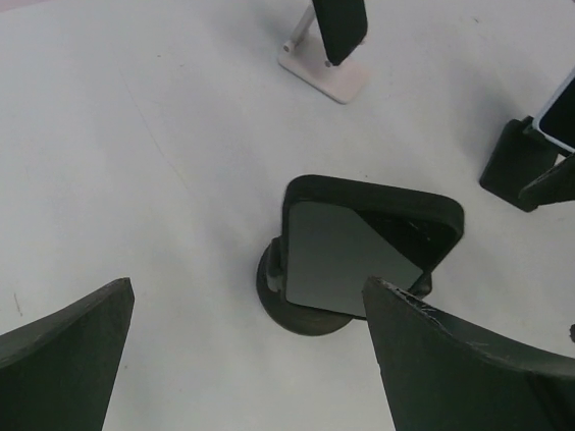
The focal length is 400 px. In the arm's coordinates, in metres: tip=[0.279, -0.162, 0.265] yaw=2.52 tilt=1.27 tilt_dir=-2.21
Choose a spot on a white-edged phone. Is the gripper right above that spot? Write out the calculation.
White-edged phone: pixel (553, 121)
Going straight down, the gripper lands at: (232, 352)
Offset right in the picture: about 0.325 m
Offset up in the picture: about 0.221 m
Picture right, in the arm's axes = (cos(yaw), sin(yaw)) = (cos(2.52), sin(2.52)) = (-0.813, 0.582)
Picture up, in the arm's axes = (-sin(yaw), cos(yaw)) = (-0.582, -0.813)
Move = offset right * picture right + offset up * picture up = 0.325 * (-0.813, 0.582) + 0.221 * (-0.582, -0.813) = (-0.393, 0.009) m
New position = tip + move = (0.279, -0.162) + (-0.393, 0.009) = (-0.114, -0.153) m
Length of the move = sqrt((-0.393)^2 + 0.009^2) = 0.393 m
Lined up (within 0.02 m)? 0.393 >= 0.02, so no
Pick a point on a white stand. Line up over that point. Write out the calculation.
White stand: pixel (302, 57)
Going straight down, the gripper lands at: (232, 352)
Offset right in the picture: about 0.084 m
Offset up in the picture: about 0.367 m
Picture right, in the arm's axes = (cos(yaw), sin(yaw)) = (cos(2.52), sin(2.52)) = (-0.813, 0.582)
Picture up, in the arm's axes = (-sin(yaw), cos(yaw)) = (-0.582, -0.813)
Move = offset right * picture right + offset up * picture up = 0.084 * (-0.813, 0.582) + 0.367 * (-0.582, -0.813) = (-0.282, -0.249) m
New position = tip + move = (0.279, -0.162) + (-0.282, -0.249) = (-0.003, -0.411) m
Length of the move = sqrt((-0.282)^2 + (-0.249)^2) = 0.376 m
Lined up before the move (within 0.02 m)? 0.376 >= 0.02, so no
